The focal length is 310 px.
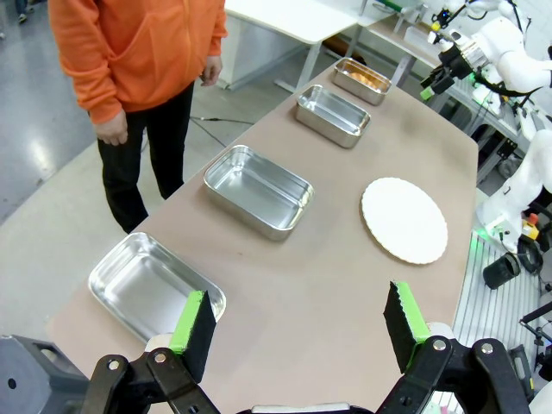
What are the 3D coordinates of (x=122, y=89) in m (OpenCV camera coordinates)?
(-0.376, -0.299, 0.662)

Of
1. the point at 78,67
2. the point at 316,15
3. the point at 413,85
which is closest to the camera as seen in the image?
the point at 78,67

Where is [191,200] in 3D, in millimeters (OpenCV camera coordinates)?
(-153, -20, 556)

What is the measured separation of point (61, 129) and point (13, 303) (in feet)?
3.819

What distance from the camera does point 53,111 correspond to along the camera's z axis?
1743 mm

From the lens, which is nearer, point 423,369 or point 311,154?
point 423,369

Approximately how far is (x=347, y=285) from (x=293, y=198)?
192 millimetres

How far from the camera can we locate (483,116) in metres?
1.528

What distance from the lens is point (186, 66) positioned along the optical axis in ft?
2.395

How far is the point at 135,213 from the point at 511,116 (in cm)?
226.7

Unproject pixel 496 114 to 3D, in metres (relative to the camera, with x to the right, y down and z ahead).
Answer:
(1.319, -0.583, 1.480)

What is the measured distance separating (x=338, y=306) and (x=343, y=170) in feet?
1.056

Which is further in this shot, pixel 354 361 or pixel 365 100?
pixel 365 100

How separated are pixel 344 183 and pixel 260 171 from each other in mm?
198

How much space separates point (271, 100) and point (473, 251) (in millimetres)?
1824

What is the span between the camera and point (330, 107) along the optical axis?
0.807 metres

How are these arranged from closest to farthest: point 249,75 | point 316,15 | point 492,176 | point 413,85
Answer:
point 316,15 < point 249,75 < point 492,176 < point 413,85

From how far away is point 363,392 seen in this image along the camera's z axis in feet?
1.413

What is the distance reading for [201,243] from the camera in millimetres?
515

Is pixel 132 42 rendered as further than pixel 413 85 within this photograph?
No

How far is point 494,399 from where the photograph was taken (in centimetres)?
6.7

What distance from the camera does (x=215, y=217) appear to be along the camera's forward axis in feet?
1.801

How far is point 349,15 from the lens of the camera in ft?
4.680
